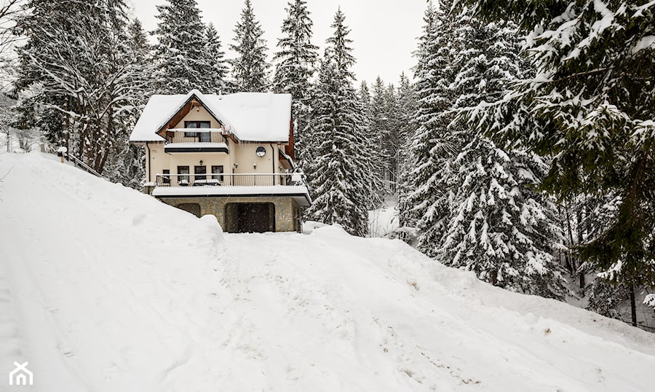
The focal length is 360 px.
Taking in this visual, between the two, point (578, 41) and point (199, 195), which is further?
point (199, 195)

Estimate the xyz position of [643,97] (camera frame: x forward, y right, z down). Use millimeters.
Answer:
(6316, 5614, -1751)

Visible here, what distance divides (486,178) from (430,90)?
7.10 meters

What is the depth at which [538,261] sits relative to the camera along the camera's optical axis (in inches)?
569

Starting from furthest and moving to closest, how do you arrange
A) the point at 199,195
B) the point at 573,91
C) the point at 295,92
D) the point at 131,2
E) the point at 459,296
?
the point at 295,92
the point at 131,2
the point at 199,195
the point at 459,296
the point at 573,91

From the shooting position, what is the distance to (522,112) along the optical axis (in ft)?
23.7

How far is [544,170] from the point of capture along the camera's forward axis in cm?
1491

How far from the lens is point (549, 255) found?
48.4 ft

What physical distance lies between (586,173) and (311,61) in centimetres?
2579

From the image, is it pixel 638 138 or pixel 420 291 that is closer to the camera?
pixel 638 138

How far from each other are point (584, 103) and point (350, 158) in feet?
65.6

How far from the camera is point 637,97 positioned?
646cm

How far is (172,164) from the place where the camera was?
73.3 feet

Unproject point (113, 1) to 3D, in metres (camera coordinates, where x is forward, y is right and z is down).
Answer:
(22.78, -13.72, -12.42)

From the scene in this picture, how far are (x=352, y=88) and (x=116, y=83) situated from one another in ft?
54.9

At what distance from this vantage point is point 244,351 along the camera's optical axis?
5738 mm

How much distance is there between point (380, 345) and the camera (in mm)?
6633

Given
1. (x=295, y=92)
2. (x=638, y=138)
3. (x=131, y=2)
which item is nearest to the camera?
(x=638, y=138)

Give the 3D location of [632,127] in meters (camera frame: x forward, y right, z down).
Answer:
(5.70, 4.88, -1.10)

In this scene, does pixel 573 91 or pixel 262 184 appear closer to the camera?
pixel 573 91

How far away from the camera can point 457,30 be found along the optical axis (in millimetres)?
16688

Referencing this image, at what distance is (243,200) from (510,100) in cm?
1573

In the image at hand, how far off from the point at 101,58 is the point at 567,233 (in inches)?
1421
